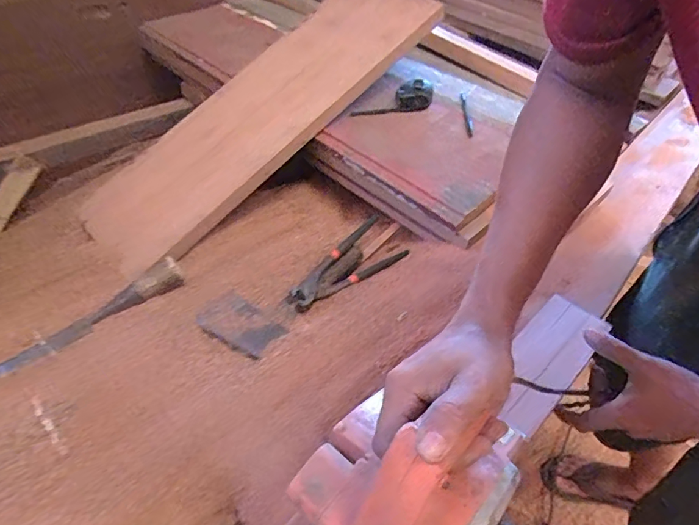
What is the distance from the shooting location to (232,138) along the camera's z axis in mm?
792

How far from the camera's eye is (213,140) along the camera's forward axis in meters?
0.799

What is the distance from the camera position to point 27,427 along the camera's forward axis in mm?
453

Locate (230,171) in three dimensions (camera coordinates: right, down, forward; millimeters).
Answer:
(-198, -152, 757)

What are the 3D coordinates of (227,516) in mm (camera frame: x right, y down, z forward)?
(-131, 273, 485)

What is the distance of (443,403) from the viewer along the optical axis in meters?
0.262

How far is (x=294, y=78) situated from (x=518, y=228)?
62.1 centimetres

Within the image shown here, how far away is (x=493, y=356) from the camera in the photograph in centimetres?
29.0

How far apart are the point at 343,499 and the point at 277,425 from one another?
19.9cm

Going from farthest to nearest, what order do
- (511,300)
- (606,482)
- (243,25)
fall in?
(243,25), (606,482), (511,300)

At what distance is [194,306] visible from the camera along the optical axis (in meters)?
0.597

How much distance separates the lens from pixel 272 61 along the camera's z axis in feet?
2.833

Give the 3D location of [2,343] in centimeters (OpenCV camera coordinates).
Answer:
(-44.8, 10.5, 58.2)

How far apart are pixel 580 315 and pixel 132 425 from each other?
51.7 cm

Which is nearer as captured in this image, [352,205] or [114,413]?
[114,413]

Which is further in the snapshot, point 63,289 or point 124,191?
point 124,191

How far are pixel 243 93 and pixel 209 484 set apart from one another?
65.7 cm

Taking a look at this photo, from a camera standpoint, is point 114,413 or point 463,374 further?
point 114,413

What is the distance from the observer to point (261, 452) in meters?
0.470

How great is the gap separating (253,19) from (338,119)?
58.0cm

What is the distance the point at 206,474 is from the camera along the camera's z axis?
472 millimetres

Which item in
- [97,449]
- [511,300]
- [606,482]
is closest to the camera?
[511,300]

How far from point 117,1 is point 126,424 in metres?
0.964
